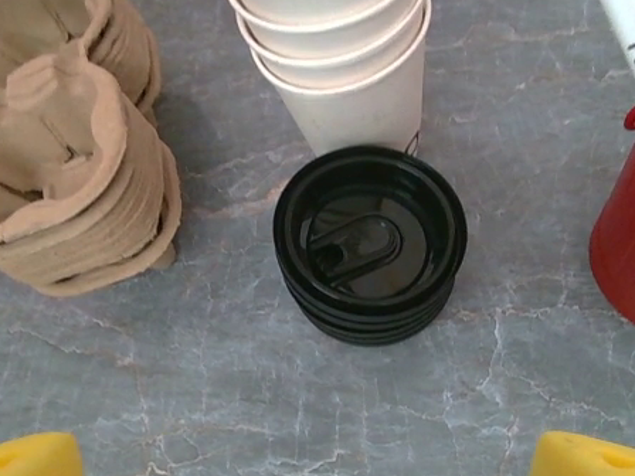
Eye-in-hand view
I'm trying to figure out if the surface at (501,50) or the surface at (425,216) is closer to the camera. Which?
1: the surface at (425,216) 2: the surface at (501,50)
1: the surface at (425,216)
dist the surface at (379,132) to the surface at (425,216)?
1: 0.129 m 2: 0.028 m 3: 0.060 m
3: 0.060 m
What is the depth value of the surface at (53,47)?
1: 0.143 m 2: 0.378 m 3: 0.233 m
2: 0.378 m
